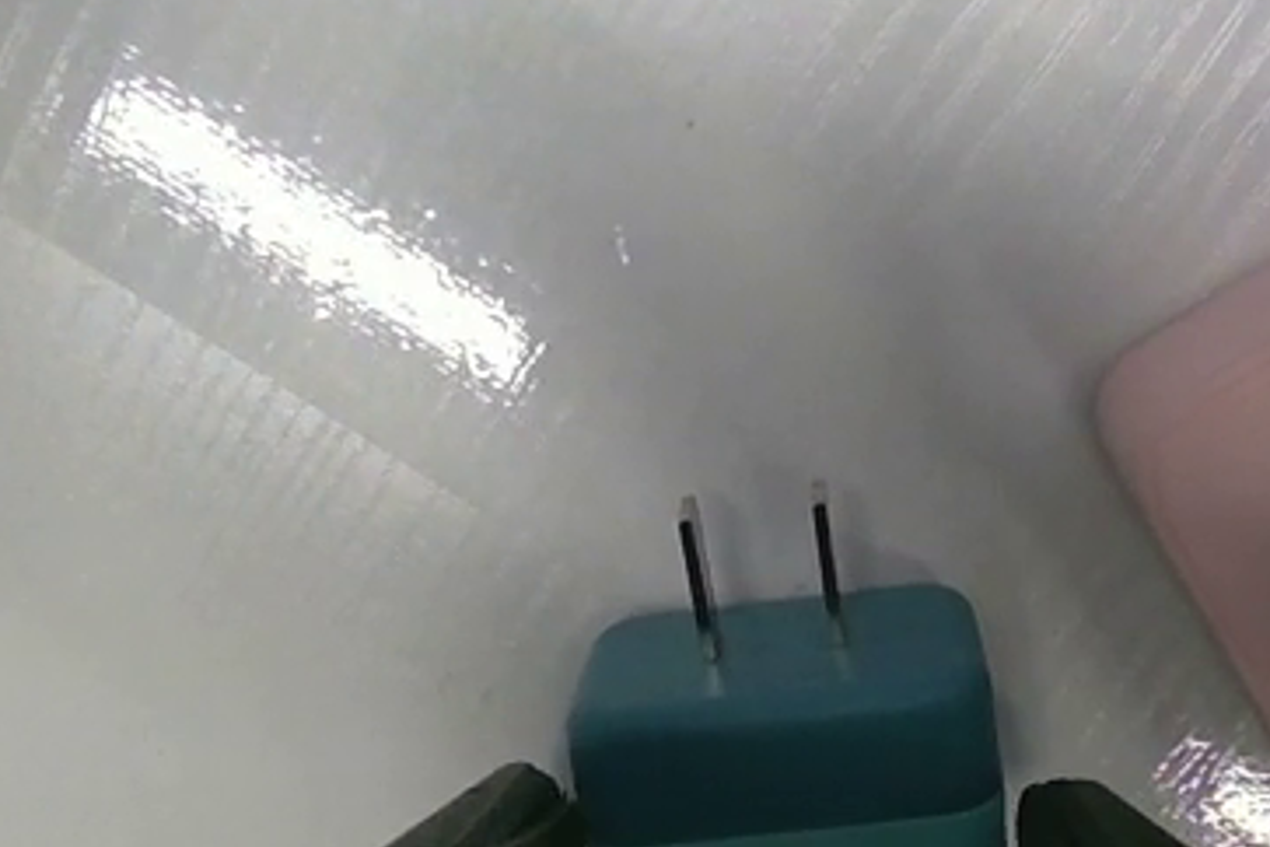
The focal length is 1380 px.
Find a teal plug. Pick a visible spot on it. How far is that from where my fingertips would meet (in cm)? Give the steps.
Where the fingertips would meet: pixel (797, 791), depth: about 14.9 cm
Teal plug: pixel (785, 761), depth: about 12.6 cm
Forward = object depth - fingertip depth = 12.6 - 14.9 = -2.3 cm
Right of the fingertips: about -0.1 cm
Down from the fingertips: about -0.6 cm
Straight-line distance = sqrt(forward^2 + right^2 + down^2) = sqrt((-2.3)^2 + (-0.1)^2 + (-0.6)^2) = 2.4 cm
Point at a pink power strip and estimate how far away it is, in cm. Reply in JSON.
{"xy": [1236, 411], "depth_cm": 11.5}
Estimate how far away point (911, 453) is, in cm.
14.4
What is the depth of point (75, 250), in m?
0.135
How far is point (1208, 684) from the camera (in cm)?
15.3
